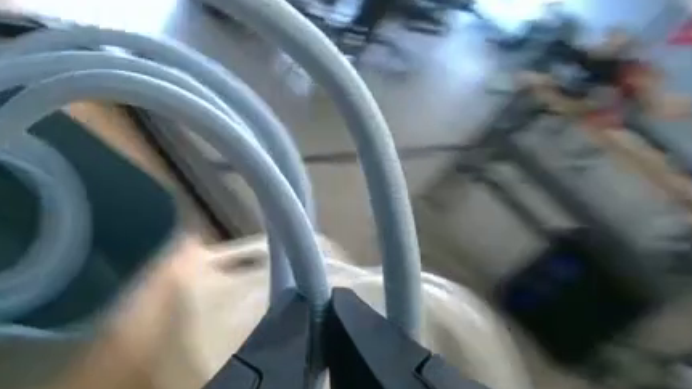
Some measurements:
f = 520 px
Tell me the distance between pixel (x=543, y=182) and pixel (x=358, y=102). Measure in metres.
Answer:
2.916 m
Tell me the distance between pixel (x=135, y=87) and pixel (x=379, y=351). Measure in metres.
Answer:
0.070 m
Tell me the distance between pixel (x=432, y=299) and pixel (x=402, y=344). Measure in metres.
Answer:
0.259 m
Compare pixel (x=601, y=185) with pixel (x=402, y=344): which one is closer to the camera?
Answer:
pixel (x=402, y=344)
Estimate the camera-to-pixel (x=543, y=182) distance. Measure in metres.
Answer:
2.845 m
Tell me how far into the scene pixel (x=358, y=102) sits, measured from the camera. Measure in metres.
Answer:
0.104 m
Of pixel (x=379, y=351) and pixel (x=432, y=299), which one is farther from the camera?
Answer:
pixel (x=432, y=299)
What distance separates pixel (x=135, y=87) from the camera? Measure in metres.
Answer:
0.104 m
